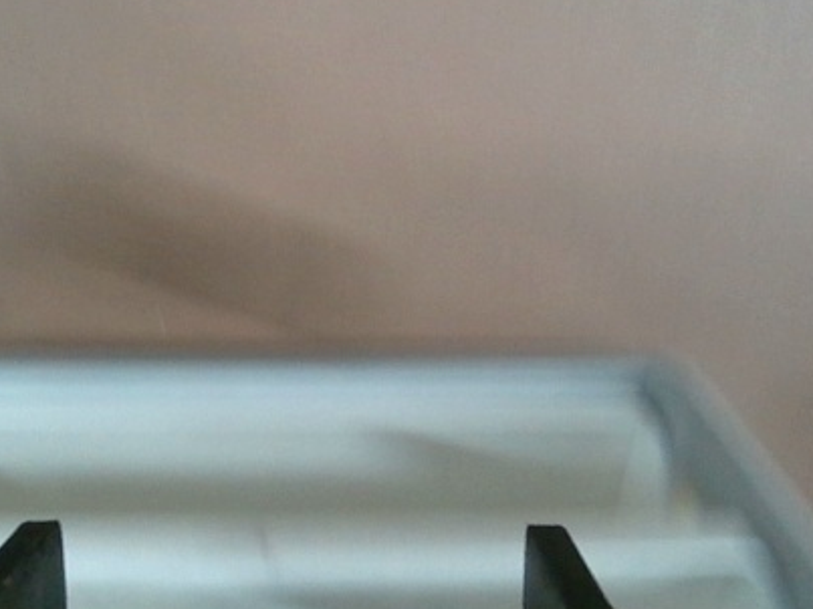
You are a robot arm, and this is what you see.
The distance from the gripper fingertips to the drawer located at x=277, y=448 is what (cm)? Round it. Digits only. 9
